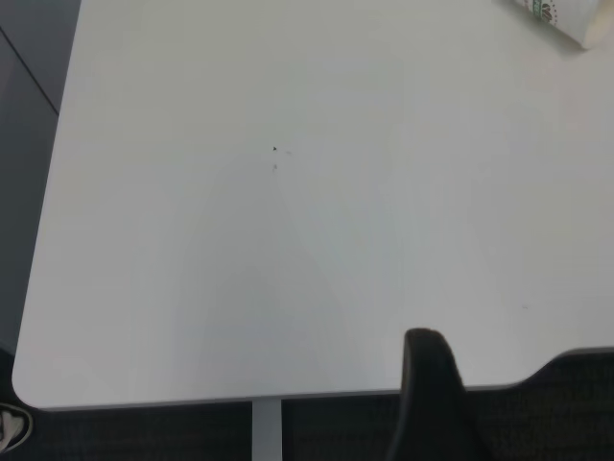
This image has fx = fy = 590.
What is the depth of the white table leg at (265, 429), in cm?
128.2
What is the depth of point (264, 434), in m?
1.292
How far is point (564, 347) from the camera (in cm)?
48.8
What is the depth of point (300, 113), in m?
0.608
